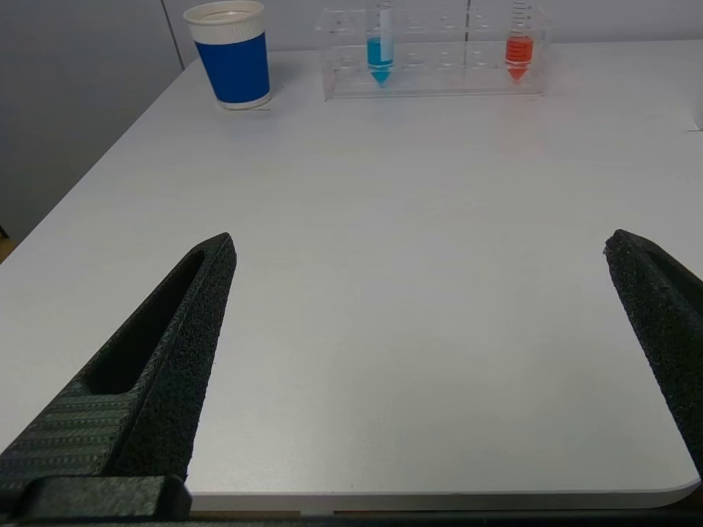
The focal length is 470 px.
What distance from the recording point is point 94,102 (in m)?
0.77

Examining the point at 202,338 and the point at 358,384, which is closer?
the point at 202,338

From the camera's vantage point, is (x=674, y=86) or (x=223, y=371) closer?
(x=223, y=371)

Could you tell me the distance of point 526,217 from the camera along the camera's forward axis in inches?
13.38

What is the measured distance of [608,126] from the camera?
43.6 centimetres

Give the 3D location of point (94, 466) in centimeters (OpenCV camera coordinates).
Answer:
(-3.4, 2.7, 6.5)

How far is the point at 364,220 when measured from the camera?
13.92 inches

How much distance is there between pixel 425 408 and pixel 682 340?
6.41 inches

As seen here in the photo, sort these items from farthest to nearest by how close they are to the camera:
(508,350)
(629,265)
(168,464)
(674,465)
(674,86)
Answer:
(674,86) > (508,350) > (674,465) > (629,265) > (168,464)

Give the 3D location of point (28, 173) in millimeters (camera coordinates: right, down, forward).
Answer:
(-566, -160, 872)

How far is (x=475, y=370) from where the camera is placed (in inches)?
9.68

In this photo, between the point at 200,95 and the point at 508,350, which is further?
the point at 200,95

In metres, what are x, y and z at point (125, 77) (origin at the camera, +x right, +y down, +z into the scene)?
(-0.338, -0.280, 0.733)

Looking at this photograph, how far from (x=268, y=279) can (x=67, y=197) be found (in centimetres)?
21.4

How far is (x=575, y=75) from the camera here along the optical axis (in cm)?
53.0

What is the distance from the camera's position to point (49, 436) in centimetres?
7.0

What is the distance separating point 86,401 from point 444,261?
259 mm

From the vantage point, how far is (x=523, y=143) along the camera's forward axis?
421mm

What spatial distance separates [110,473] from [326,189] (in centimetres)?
33.5

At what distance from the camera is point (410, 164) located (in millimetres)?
409

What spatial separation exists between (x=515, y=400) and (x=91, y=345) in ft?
0.79

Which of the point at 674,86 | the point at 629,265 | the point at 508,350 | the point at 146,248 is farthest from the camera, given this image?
the point at 674,86
